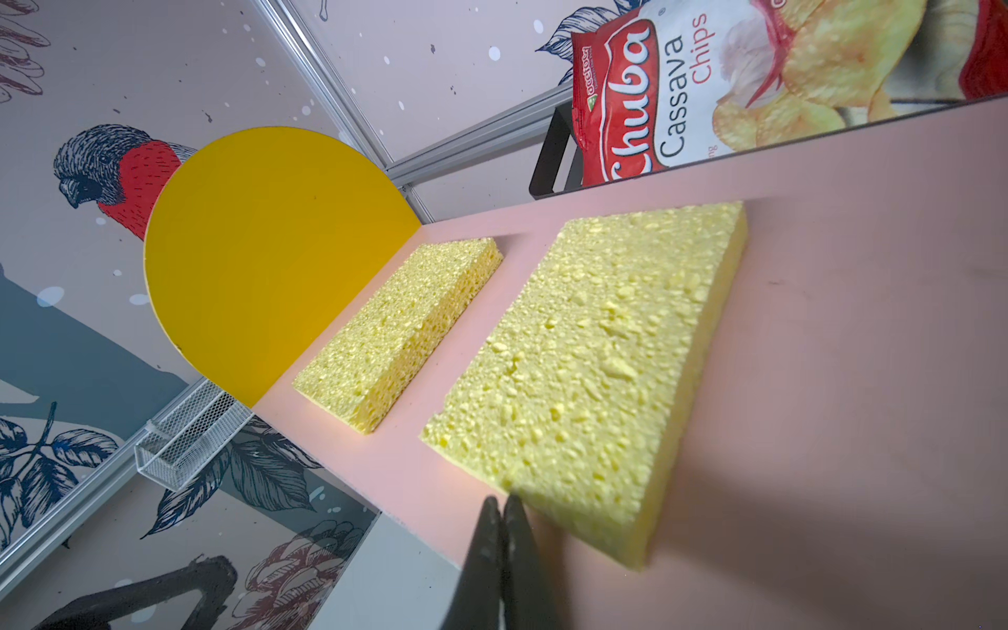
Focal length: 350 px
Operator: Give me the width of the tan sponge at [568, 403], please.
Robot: 3 inches.
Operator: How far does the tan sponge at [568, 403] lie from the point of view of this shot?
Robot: 4 inches.
